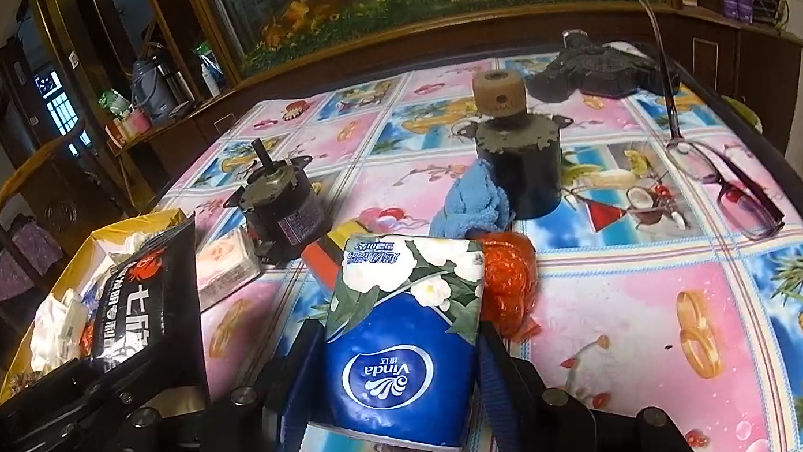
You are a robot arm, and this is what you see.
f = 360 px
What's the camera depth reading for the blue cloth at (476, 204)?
19.5 cm

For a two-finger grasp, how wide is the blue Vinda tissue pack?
4.8 cm

